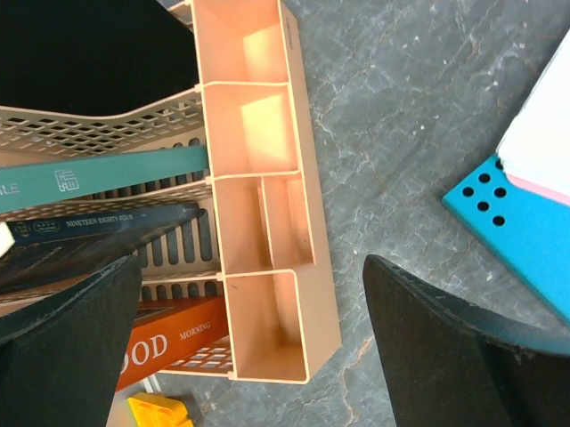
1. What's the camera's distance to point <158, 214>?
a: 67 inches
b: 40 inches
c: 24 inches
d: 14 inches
d
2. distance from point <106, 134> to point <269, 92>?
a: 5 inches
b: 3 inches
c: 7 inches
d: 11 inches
c
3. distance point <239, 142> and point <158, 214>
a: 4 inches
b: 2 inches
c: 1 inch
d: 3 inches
a
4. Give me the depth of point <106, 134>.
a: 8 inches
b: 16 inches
b
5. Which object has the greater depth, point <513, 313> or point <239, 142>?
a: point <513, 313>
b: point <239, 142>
b
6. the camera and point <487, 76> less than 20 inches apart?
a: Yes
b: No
a
